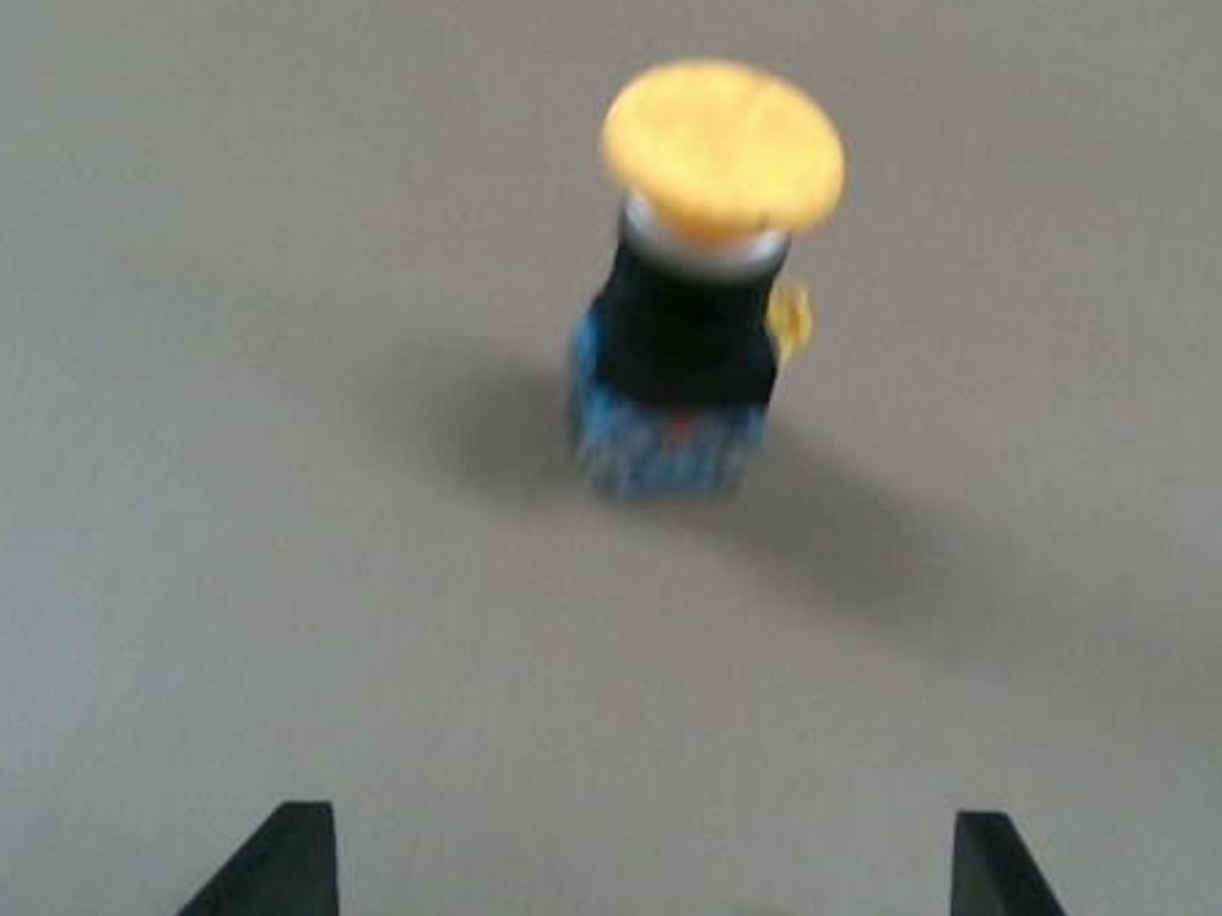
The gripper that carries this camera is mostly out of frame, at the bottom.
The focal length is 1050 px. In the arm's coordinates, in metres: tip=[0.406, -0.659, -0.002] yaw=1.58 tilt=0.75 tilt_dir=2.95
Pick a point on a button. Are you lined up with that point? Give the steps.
Button: pixel (694, 277)
Going straight down, the gripper lands at: (644, 880)
Error right in the picture ≈ -0.001 m
Error up in the picture ≈ 0.080 m
Picture right, in the arm's axes = (cos(yaw), sin(yaw)) = (cos(1.58), sin(1.58)) = (-0.009, 1.000)
Picture up, in the arm's axes = (-sin(yaw), cos(yaw)) = (-1.000, -0.009)
Move = error right × picture right + error up × picture up = -0.001 × (-0.009, 1.000) + 0.080 × (-1.000, -0.009) = (-0.080, -0.002) m
Goal = tip + move = (0.406, -0.659) + (-0.080, -0.002) = (0.326, -0.661) m
Length of the move = √((-0.080)² + (-0.002)²) = 0.080 m
Lined up (within 0.02 m)? 0.080 ≥ 0.02, so no
